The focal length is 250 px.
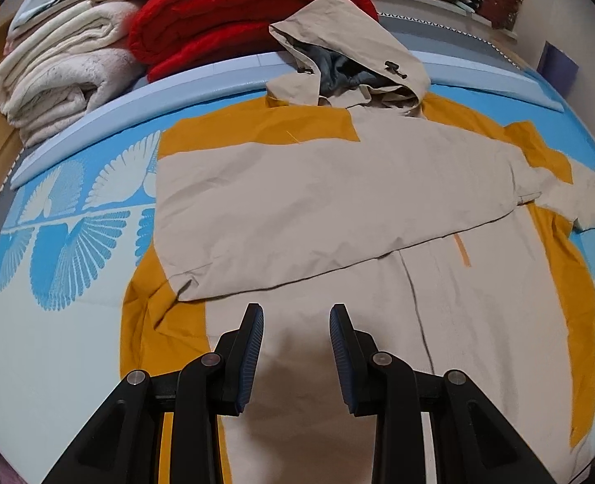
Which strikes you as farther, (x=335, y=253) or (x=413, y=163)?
(x=413, y=163)

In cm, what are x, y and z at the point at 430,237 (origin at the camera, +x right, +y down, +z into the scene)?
(14.1, -0.5, 24.2)

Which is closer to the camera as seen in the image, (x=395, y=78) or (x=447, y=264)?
(x=447, y=264)

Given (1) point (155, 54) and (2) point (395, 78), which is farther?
(1) point (155, 54)

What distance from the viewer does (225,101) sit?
0.388 metres

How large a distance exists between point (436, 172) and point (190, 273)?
0.310m

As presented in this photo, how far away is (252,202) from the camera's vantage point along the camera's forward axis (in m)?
0.260

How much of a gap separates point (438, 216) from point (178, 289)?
0.926 ft

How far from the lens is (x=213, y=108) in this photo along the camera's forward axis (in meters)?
0.380

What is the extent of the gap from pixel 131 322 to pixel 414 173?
0.356 metres

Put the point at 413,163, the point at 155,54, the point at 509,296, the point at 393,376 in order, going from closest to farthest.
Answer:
the point at 393,376 < the point at 509,296 < the point at 413,163 < the point at 155,54

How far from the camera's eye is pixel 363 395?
2.61 inches

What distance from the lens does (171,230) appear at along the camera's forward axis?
241 millimetres

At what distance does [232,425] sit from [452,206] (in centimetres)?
32.3

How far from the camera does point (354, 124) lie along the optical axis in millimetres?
316

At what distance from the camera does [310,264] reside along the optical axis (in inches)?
9.07

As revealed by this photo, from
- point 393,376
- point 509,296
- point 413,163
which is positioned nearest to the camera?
point 393,376

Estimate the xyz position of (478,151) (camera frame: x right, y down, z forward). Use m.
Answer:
(0.283, -0.142, 0.305)

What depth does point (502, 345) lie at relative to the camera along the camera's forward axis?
0.601 ft

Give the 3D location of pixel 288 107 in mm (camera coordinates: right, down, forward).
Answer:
(-12, -185, 315)

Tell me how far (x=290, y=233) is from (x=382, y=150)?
168 millimetres

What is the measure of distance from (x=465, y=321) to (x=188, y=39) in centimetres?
68.8

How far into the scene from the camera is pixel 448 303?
8.25 inches
